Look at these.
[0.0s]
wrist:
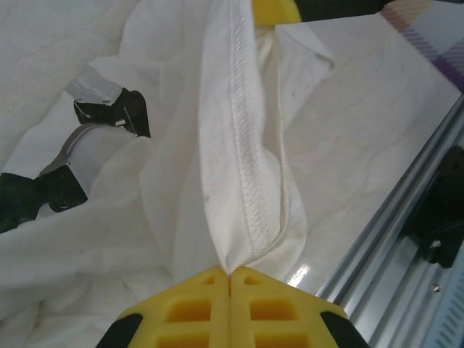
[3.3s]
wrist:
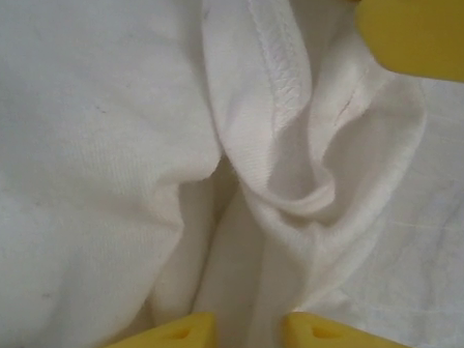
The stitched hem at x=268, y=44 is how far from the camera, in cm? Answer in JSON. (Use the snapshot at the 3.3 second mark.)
{"answer_cm": 9}
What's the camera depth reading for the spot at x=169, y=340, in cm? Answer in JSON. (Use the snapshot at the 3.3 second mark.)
{"answer_cm": 8}
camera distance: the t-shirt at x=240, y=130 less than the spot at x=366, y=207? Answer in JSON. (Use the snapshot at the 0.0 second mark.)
{"answer": true}
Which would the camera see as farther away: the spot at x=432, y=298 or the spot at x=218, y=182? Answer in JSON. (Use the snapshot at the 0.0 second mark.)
{"answer": "spot at x=432, y=298"}
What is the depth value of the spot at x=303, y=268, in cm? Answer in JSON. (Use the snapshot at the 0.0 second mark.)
{"answer_cm": 29}
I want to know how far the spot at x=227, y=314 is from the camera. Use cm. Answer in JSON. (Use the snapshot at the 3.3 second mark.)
{"answer_cm": 10}
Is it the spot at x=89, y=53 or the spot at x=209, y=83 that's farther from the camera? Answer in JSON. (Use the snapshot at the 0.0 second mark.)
{"answer": "spot at x=89, y=53"}
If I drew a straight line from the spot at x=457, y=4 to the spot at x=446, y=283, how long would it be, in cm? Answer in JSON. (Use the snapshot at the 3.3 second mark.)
{"answer_cm": 14}
